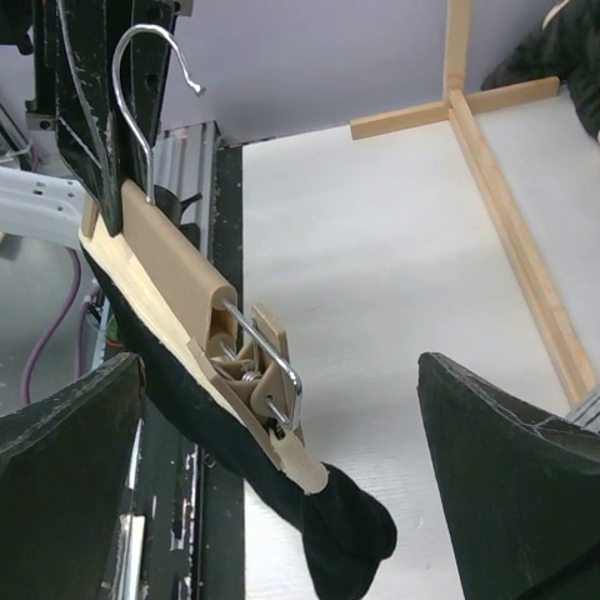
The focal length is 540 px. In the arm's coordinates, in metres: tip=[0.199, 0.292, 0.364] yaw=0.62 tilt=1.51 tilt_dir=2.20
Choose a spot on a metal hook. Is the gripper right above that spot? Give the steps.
Metal hook: at (140, 28)
Spot straight below the gripper: (284, 379)
Offset right in the image: about -0.070 m
Offset up in the image: about 0.190 m
Image right, in the arm's axes = (cos(yaw), sin(yaw)) = (cos(0.62), sin(0.62)) = (0.814, 0.581)
Image up, in the arm's axes = (-sin(yaw), cos(yaw)) = (-0.581, 0.814)
Move = offset right * image right + offset up * image up = -0.070 * (0.814, 0.581) + 0.190 * (-0.581, 0.814) = (-0.167, 0.114) m
Target = tip + move = (0.199, 0.292) + (-0.167, 0.114) = (0.032, 0.406) m
Distance to move = sqrt((-0.167)^2 + 0.114^2) = 0.202 m
Lined up (within 0.02 m)? 0.202 >= 0.02, so no
